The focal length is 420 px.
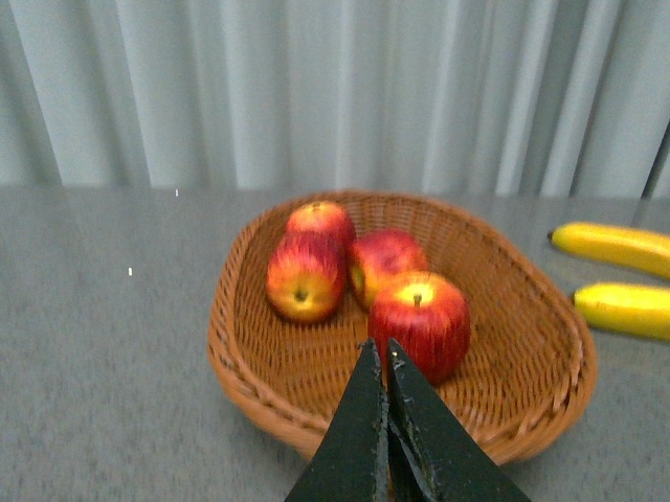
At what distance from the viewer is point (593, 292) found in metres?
0.36

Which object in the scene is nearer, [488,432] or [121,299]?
[488,432]

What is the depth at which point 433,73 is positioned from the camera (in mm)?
603

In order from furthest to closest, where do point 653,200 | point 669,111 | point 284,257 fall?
point 653,200
point 669,111
point 284,257

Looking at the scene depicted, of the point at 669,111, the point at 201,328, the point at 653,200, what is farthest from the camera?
the point at 653,200

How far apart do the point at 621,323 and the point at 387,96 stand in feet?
1.47

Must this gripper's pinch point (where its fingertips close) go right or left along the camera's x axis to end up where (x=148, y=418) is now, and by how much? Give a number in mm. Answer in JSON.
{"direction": "left", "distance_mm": 131}

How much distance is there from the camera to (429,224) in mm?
437

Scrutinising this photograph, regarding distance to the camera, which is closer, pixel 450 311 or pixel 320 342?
pixel 450 311

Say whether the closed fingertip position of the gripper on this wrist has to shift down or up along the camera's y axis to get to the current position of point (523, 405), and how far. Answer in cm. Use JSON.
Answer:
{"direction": "down", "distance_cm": 6.7}

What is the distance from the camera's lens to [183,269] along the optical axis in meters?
0.45

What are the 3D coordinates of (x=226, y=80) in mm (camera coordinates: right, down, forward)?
(-158, -260, 610)

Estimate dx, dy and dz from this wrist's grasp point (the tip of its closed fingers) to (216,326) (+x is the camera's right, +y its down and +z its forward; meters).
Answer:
(-0.079, 0.020, 0.146)

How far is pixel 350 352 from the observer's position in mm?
313

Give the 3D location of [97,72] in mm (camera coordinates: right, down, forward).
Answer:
(-360, -281, 629)

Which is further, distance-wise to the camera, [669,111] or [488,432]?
[669,111]

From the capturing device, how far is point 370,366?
0.280 feet

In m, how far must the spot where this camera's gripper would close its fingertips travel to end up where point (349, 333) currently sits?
0.24

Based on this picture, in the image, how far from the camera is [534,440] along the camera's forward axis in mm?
184

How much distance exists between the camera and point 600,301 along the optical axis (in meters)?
0.35

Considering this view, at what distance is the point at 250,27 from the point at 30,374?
0.50m

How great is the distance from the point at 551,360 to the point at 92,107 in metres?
0.70

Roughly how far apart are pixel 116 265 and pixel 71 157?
1.088 feet

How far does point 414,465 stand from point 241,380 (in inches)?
6.20

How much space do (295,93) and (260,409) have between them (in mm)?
549

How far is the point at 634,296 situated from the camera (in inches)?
13.74

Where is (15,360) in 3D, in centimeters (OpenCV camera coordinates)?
(-24.5, 7.9, 31.8)
